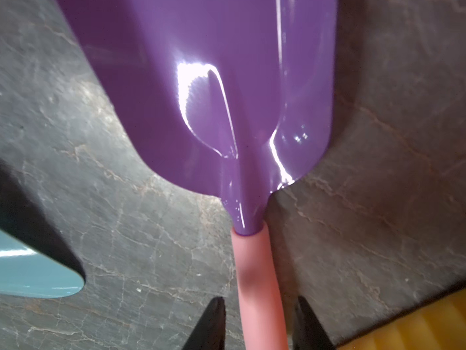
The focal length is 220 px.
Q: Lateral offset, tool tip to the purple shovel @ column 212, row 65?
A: 1.5 cm left
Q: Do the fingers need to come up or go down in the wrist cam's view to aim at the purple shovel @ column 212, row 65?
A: up
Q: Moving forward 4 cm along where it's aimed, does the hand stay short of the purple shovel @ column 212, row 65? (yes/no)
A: no
